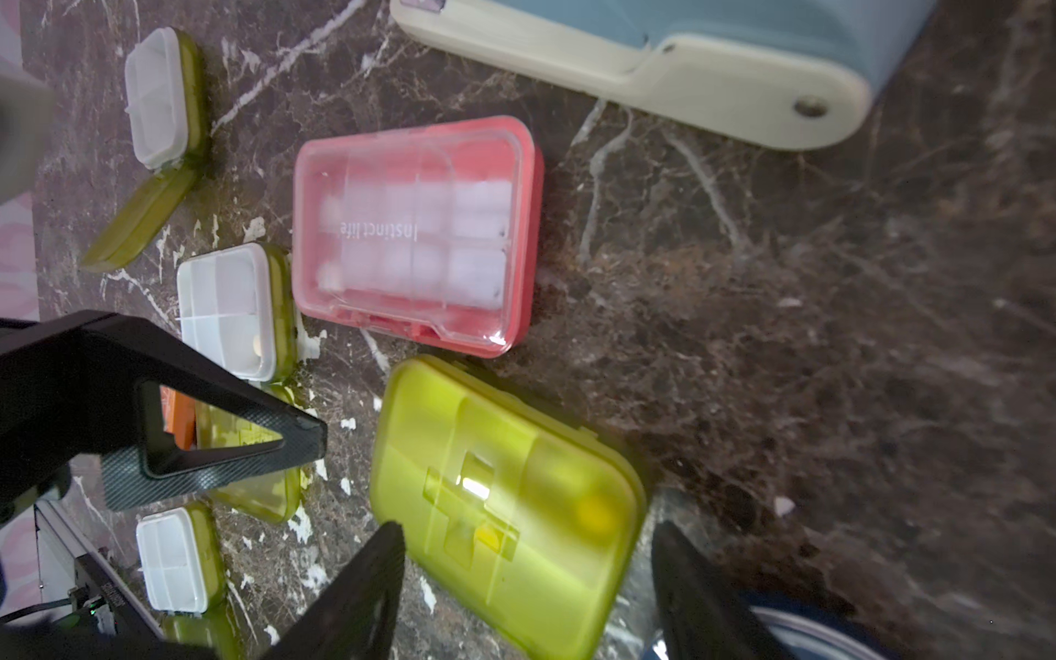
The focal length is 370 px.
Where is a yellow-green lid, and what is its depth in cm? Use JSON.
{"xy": [515, 500], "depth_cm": 11.3}
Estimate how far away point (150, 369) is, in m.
0.126
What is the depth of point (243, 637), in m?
0.251
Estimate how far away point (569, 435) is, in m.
0.110
